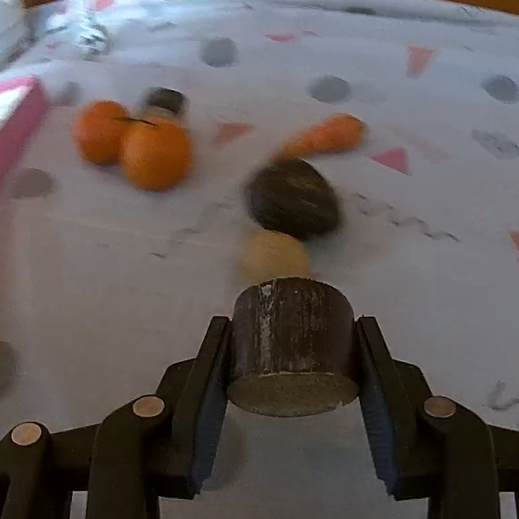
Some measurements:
If a level laser beam moves downward across the image from its top, which of the dark lumpy fruit at x=292, y=198 or the dark cut stub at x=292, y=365 does it cross first?
Answer:
The dark lumpy fruit
If you ran a tape measure from the lens to each object, which of the dark lumpy fruit at x=292, y=198 or the dark cut stub would give the larger reading?
Answer:
The dark lumpy fruit
Were the two exactly the same model, which would appear bigger in this gripper's view, the dark cut stub or the dark lumpy fruit at x=292, y=198?
Answer:
The dark cut stub
